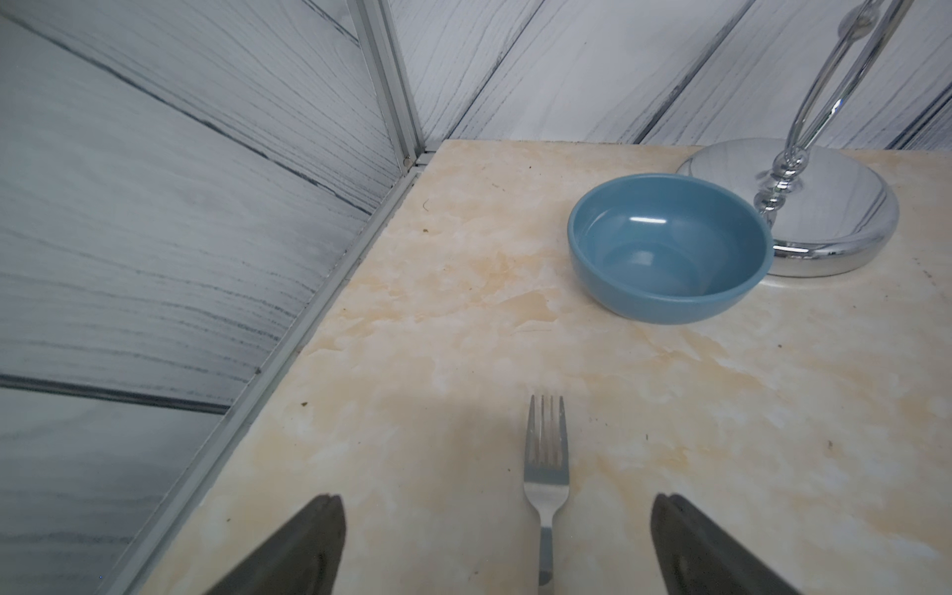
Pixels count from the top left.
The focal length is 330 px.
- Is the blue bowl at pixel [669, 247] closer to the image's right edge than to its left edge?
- yes
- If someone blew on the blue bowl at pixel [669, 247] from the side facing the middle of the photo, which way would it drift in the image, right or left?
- right
